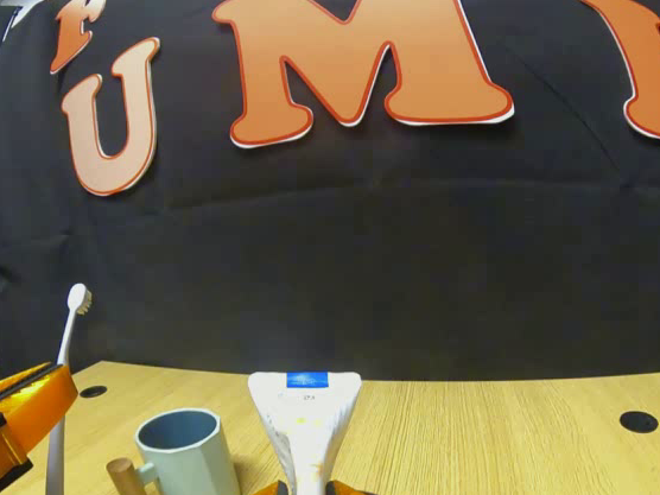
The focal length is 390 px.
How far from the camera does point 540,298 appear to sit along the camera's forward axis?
1.356 feet

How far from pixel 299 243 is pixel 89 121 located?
50.5cm

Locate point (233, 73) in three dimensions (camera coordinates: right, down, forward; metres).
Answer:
(-0.125, -0.285, 0.469)

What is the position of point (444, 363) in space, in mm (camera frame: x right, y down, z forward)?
(159, 173, 476)

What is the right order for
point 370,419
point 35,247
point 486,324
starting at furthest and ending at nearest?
1. point 35,247
2. point 486,324
3. point 370,419

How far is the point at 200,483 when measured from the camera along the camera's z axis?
22.6 cm

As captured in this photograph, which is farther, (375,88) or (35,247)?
(35,247)

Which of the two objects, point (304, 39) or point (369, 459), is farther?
point (304, 39)

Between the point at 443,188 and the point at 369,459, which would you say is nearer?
the point at 369,459

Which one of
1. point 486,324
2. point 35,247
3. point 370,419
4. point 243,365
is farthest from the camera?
point 35,247

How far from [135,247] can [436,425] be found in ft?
1.857

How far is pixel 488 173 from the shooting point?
0.401 m

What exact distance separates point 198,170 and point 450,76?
0.367 metres

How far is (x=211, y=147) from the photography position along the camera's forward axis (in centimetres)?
50.9

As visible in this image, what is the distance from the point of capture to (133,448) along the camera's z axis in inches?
14.08

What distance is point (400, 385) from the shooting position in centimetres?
48.4

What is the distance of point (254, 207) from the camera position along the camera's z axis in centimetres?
51.0

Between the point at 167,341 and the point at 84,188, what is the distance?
1.255 feet

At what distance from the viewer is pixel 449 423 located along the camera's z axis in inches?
14.57

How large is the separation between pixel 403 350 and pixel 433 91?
0.378 meters

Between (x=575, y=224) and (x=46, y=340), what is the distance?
1.031m

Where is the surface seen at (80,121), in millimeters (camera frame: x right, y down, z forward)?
(-472, -313, 593)

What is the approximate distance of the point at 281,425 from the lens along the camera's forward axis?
13.6 cm
